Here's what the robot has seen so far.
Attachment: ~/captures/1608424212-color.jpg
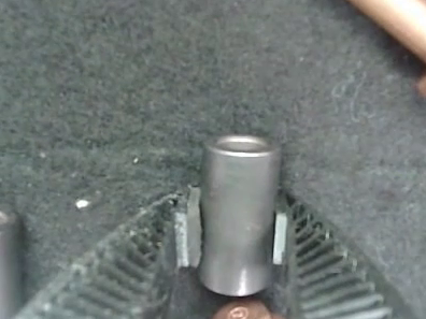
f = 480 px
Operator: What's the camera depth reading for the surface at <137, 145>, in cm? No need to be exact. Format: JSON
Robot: {"result_cm": 12}
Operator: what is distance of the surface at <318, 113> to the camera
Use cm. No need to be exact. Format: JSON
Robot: {"result_cm": 11}
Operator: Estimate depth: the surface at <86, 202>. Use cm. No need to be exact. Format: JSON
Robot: {"result_cm": 12}
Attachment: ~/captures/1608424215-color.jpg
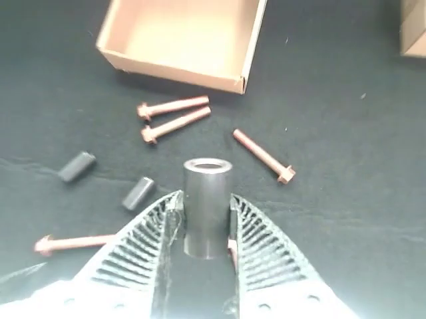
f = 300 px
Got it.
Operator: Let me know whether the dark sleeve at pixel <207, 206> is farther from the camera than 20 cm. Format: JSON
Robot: {"result": false}
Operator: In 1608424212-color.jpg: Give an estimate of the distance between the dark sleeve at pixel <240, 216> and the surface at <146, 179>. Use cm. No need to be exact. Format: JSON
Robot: {"result_cm": 3}
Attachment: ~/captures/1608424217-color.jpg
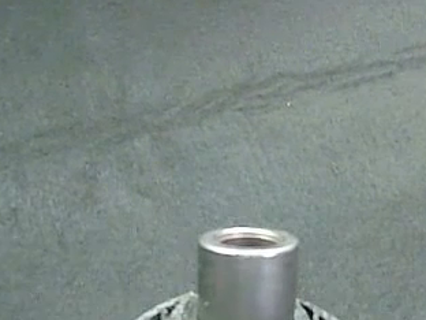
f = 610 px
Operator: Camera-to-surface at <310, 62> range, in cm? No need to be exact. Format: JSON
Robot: {"result_cm": 32}
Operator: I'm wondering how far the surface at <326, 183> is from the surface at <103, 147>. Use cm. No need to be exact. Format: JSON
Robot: {"result_cm": 10}
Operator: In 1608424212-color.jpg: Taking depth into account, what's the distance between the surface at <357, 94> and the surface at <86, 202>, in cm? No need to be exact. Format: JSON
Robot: {"result_cm": 7}
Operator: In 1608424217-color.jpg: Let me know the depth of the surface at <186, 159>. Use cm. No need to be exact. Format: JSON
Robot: {"result_cm": 28}
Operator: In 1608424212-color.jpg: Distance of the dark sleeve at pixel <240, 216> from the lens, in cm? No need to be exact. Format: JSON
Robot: {"result_cm": 11}
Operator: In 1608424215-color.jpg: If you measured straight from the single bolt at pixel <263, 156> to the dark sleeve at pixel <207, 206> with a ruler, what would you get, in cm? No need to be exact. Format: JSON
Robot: {"result_cm": 19}
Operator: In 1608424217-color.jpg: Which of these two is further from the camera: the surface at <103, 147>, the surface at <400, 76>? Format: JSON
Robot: {"result": "surface at <400, 76>"}
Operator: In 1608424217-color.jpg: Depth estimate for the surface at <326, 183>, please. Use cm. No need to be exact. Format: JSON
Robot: {"result_cm": 28}
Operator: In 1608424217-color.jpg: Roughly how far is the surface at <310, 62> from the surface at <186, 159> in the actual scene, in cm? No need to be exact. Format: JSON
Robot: {"result_cm": 9}
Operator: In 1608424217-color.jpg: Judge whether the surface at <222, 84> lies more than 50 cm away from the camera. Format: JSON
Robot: {"result": false}
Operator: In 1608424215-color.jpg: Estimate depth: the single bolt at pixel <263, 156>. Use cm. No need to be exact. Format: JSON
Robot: {"result_cm": 30}
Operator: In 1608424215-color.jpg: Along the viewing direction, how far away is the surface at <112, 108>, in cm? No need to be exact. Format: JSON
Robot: {"result_cm": 33}
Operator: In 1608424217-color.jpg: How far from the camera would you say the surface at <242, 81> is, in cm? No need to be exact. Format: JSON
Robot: {"result_cm": 31}
